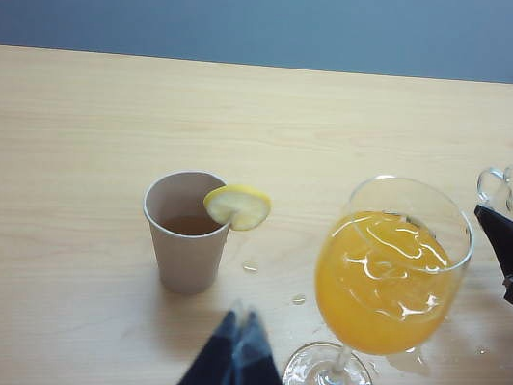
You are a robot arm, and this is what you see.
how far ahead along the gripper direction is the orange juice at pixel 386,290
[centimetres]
11.0
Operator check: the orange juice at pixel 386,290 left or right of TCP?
right
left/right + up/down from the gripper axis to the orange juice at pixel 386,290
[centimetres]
right: 6.5, down: 10.3
